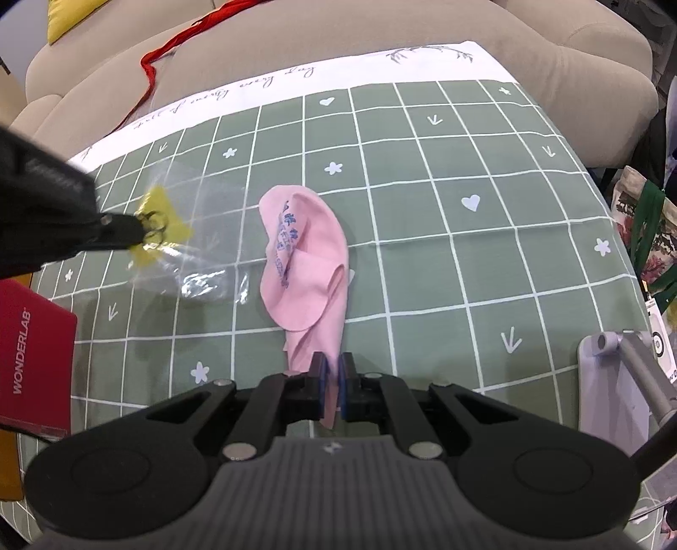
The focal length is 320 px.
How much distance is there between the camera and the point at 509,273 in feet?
0.561

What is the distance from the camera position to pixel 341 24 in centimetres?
36.1

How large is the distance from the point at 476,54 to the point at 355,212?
11.78 inches

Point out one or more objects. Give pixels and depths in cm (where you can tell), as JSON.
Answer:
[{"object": "grey stand", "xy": [622, 380]}, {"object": "red box", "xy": [29, 359]}, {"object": "pink cloth", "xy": [300, 262], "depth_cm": 18.4}, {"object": "green checked cloth", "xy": [423, 190], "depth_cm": 20.6}]

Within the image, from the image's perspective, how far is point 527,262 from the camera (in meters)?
0.172

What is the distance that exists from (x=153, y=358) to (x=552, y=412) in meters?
0.249

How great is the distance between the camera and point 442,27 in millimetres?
334

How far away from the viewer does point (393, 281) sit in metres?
0.182

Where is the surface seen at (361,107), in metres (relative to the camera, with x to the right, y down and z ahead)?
(0.025, -0.163, 0.257)

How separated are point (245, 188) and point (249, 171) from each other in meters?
0.018

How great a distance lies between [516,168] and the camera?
0.202m

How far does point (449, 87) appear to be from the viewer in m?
0.256

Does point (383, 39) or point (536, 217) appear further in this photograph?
point (383, 39)

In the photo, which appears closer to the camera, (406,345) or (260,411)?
(260,411)

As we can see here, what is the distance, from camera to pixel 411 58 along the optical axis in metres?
0.290

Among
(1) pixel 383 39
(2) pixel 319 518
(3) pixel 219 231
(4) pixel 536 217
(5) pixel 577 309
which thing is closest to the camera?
(2) pixel 319 518

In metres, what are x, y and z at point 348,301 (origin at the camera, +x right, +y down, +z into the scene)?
(0.008, 0.009, 0.181)

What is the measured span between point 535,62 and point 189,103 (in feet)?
1.682
